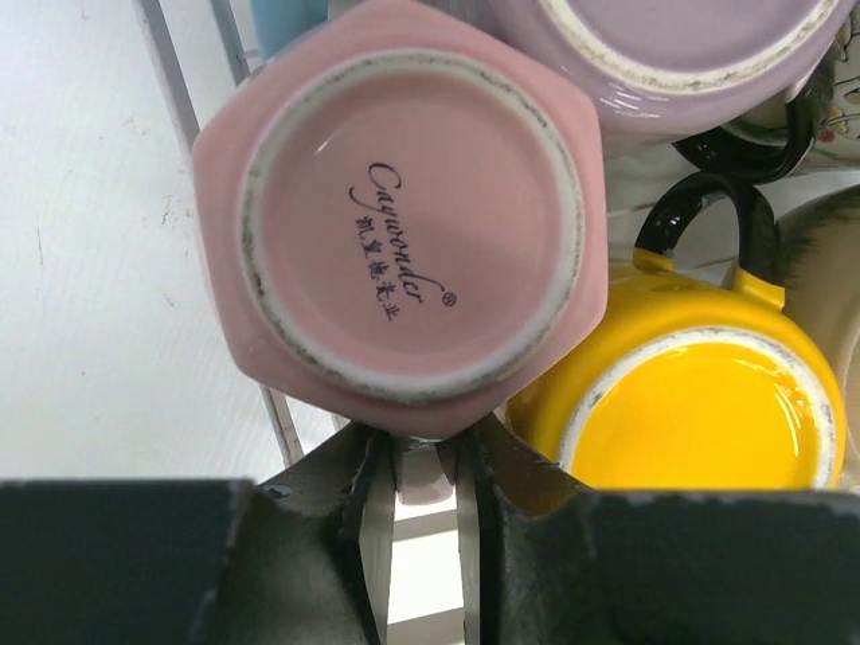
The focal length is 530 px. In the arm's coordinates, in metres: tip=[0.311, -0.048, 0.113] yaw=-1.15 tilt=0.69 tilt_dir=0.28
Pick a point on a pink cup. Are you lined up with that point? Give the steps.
Pink cup: pixel (403, 202)
Spot straight below the gripper: (410, 327)
Offset right in the picture ≈ -0.011 m
Offset up in the picture ≈ 0.050 m
Picture right, in the arm's axes = (cos(yaw), sin(yaw)) = (cos(-1.15), sin(-1.15)) = (0.408, -0.913)
Picture up, in the arm's axes = (-sin(yaw), cos(yaw)) = (0.913, 0.408)
Move = offset right × picture right + offset up × picture up = -0.011 × (0.408, -0.913) + 0.050 × (0.913, 0.408) = (0.041, 0.030) m
Target = tip + move = (0.311, -0.048) + (0.041, 0.030) = (0.352, -0.018) m
Length of the move = √(0.041² + 0.030²) = 0.051 m
Lined up (within 0.02 m)? 0.051 ≥ 0.02, so no
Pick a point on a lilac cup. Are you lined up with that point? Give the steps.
Lilac cup: pixel (673, 40)
Spot straight below the gripper: (410, 327)
Offset right in the picture ≈ 0.043 m
Offset up in the picture ≈ 0.082 m
Picture right, in the arm's axes = (cos(yaw), sin(yaw)) = (cos(-1.15), sin(-1.15)) = (0.408, -0.913)
Picture up, in the arm's axes = (-sin(yaw), cos(yaw)) = (0.913, 0.408)
Move = offset right × picture right + offset up × picture up = 0.043 × (0.408, -0.913) + 0.082 × (0.913, 0.408) = (0.092, -0.006) m
Target = tip + move = (0.311, -0.048) + (0.092, -0.006) = (0.403, -0.054) m
Length of the move = √(0.092² + (-0.006)²) = 0.092 m
Lined up (within 0.02 m)? 0.092 ≥ 0.02, so no
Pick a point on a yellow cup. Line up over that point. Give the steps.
Yellow cup: pixel (699, 402)
Spot straight below the gripper: (410, 327)
Offset right in the picture ≈ 0.060 m
Offset up in the picture ≈ 0.006 m, after correcting for the viewing angle (in raw pixels, the point is below the landing spot)
Picture right, in the arm's axes = (cos(yaw), sin(yaw)) = (cos(-1.15), sin(-1.15)) = (0.408, -0.913)
Picture up, in the arm's axes = (-sin(yaw), cos(yaw)) = (0.913, 0.408)
Move = offset right × picture right + offset up × picture up = 0.060 × (0.408, -0.913) + 0.006 × (0.913, 0.408) = (0.030, -0.052) m
Target = tip + move = (0.311, -0.048) + (0.030, -0.052) = (0.341, -0.100) m
Length of the move = √(0.030² + (-0.052)²) = 0.060 m
Lined up before moving (within 0.02 m)? 0.060 ≥ 0.02, so no
